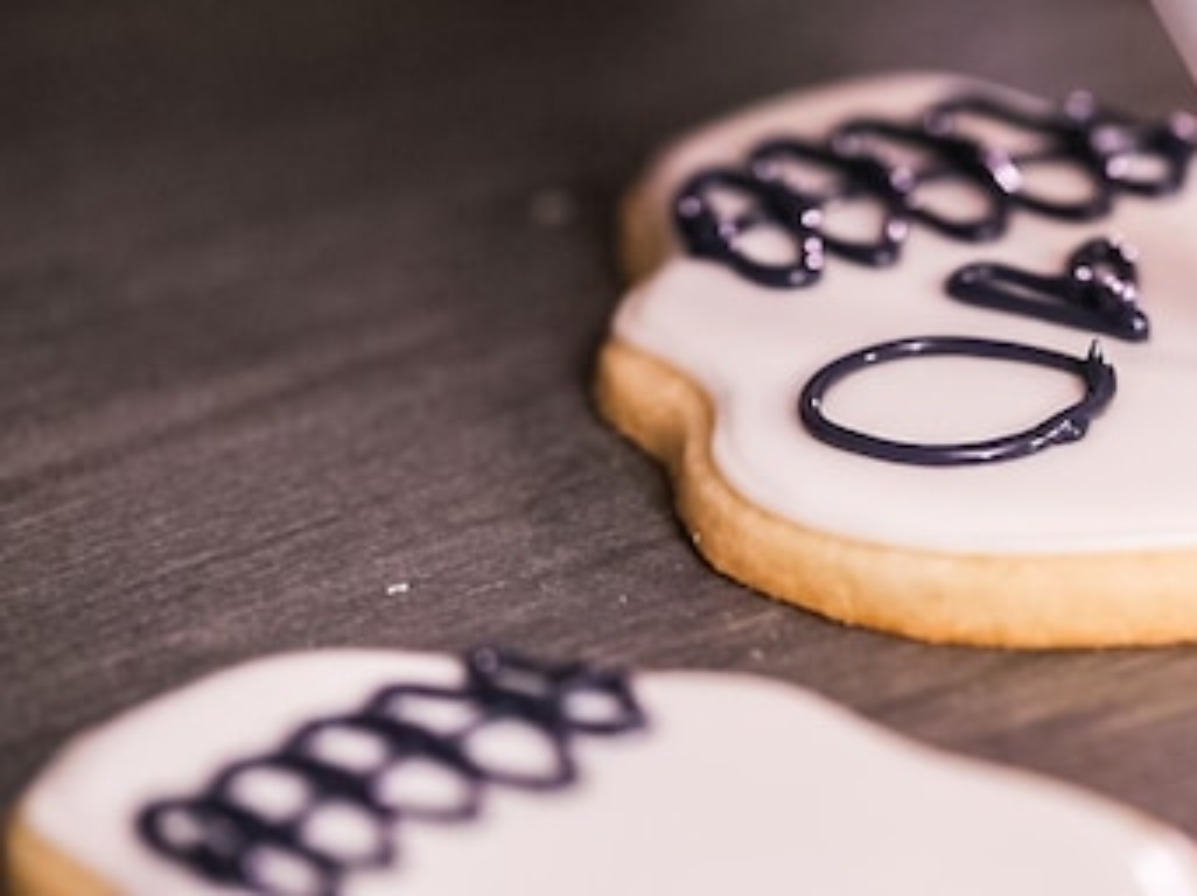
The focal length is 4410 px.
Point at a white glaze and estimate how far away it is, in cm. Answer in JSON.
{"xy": [1177, 404], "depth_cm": 34.7}
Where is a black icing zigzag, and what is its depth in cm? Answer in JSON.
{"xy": [922, 162], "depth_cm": 38.9}
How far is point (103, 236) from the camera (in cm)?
40.5
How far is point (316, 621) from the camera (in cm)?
34.3
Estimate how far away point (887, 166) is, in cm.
38.1
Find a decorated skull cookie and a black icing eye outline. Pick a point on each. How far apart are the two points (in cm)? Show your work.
Decorated skull cookie: at (1055, 376), depth ≈ 35.1 cm
Black icing eye outline: at (978, 446), depth ≈ 34.1 cm
Gap in the image plane ≈ 0.8 cm
Depth gap = 35.1 - 34.1 = 1.0 cm
Total distance = √(gap in the image plane² + depth gap²) = √(0.8² + 1.0²) = 1.3 cm
